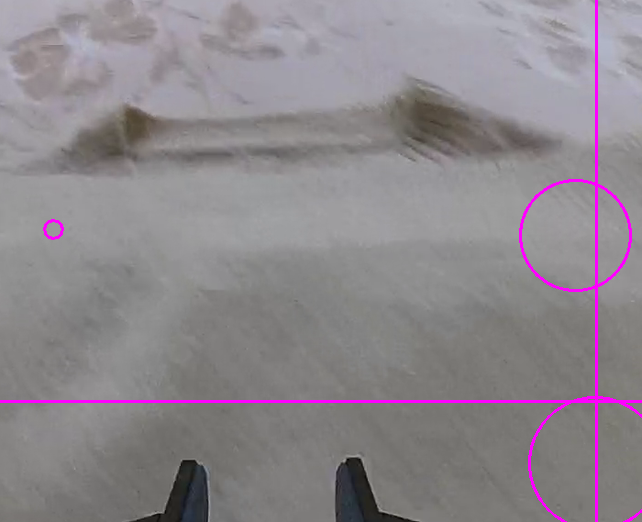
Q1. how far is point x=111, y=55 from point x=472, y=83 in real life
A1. They're about 227 mm apart.

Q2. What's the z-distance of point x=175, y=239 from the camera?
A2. About 213 mm from the camera.

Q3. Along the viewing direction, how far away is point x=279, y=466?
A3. The depth is 160 mm.

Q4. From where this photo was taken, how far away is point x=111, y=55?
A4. It's roughly 337 mm from the lens.

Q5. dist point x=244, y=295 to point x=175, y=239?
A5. About 40 mm apart.

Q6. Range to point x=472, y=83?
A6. About 268 mm.

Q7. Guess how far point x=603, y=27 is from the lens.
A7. The camera is 297 mm from point x=603, y=27.

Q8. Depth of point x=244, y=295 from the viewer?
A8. Roughly 196 mm from the viewpoint.

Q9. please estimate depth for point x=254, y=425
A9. It's about 168 mm away.

